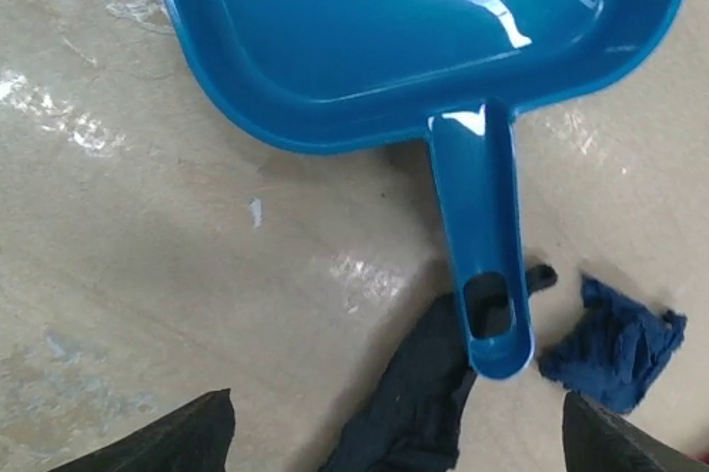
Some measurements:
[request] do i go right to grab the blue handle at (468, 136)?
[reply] Yes
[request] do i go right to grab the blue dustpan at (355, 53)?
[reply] No
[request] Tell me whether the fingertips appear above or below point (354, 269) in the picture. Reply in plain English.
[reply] In the picture, the fingertips are below point (354, 269).
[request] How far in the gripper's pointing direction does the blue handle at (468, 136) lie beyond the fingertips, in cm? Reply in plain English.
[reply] The approach-axis offset between the TCP and the blue handle at (468, 136) is 4.6 cm.
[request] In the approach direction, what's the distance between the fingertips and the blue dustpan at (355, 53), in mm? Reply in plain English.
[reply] Looking down the gripper's axis, the fingertips are behind the blue dustpan at (355, 53) by 68 mm.
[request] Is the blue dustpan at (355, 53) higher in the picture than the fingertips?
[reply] Yes.
